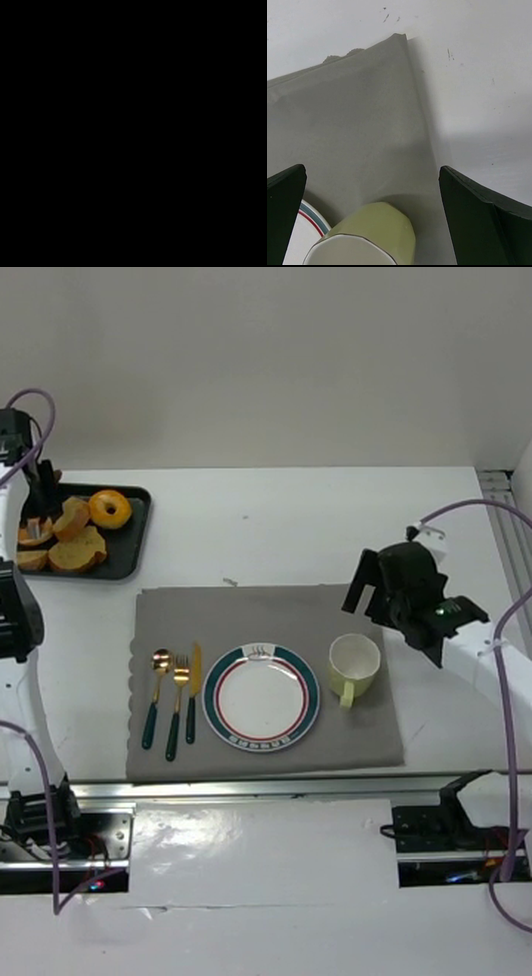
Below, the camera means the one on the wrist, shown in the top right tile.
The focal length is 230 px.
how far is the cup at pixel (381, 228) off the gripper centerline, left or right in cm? 0.7 centimetres to the right
